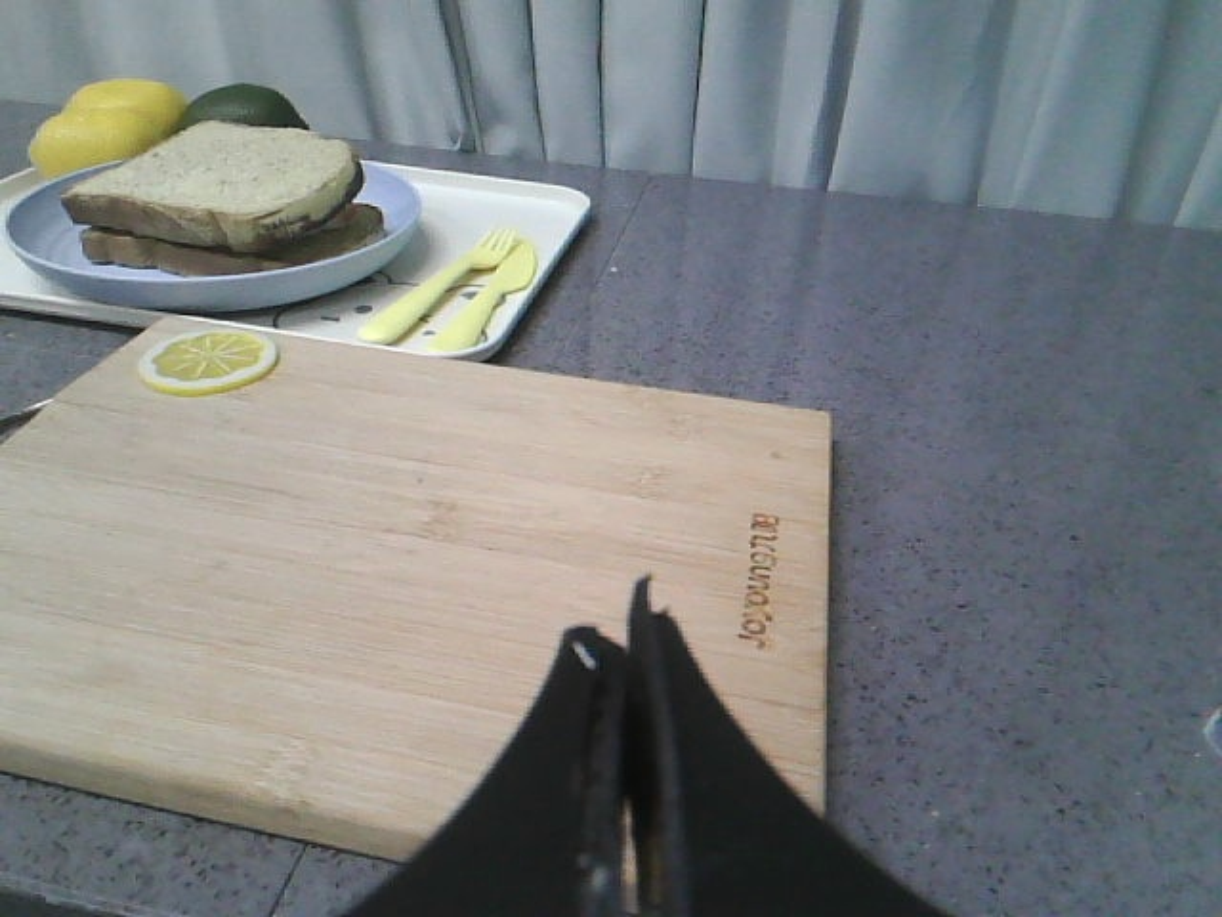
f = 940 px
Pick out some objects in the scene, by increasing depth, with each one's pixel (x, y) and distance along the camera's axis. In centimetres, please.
1. wooden cutting board: [317, 598]; 31.1 cm
2. lemon slice: [209, 362]; 43.0 cm
3. sandwich: [212, 197]; 49.3 cm
4. yellow plastic fork: [392, 321]; 49.4 cm
5. light blue plate: [39, 230]; 53.2 cm
6. yellow lemon: [71, 140]; 60.6 cm
7. yellow lemon: [163, 104]; 65.4 cm
8. white tray: [457, 207]; 65.7 cm

